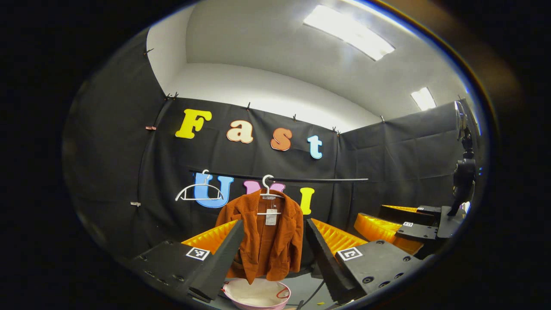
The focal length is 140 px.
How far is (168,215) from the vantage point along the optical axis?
77.0 cm

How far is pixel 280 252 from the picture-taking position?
1.606 feet

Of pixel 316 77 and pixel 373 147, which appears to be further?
pixel 316 77

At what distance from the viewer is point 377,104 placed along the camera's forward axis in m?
2.191

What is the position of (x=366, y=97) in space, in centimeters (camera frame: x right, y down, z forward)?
(186.8, -141.7, 212.7)

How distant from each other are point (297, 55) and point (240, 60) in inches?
40.89

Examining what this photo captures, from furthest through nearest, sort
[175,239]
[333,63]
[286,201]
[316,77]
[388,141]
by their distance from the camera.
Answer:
1. [316,77]
2. [333,63]
3. [388,141]
4. [175,239]
5. [286,201]

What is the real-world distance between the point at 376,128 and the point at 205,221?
6.161 feet

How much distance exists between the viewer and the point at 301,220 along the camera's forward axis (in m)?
0.590

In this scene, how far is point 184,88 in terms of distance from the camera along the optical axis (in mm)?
1552

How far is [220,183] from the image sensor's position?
994 millimetres

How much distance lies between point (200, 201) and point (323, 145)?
1328mm

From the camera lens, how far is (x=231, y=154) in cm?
109.9

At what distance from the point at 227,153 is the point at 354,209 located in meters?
1.199

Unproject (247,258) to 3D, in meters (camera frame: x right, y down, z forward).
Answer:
(-0.120, 0.490, 0.425)

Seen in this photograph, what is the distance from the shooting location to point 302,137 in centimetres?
137.3

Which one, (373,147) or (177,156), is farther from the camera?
(373,147)

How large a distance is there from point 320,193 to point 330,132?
2.653 feet

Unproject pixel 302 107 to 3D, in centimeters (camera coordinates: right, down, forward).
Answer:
(44.4, -92.7, 207.7)

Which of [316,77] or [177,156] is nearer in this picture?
[177,156]

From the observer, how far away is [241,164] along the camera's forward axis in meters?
1.106

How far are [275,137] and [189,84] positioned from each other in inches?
71.23

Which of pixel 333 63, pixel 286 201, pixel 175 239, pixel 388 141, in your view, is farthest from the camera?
pixel 333 63
